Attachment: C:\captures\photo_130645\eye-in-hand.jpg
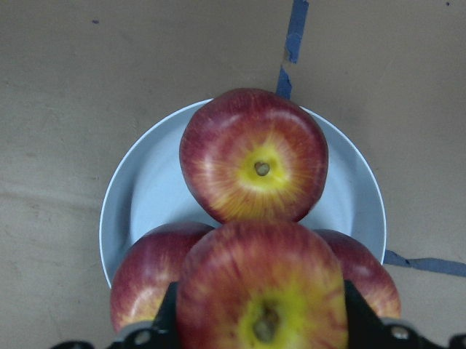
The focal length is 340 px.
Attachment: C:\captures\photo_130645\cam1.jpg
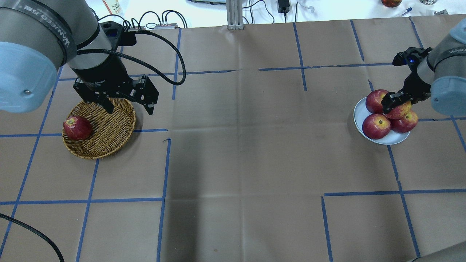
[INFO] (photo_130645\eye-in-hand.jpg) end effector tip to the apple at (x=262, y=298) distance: 5cm
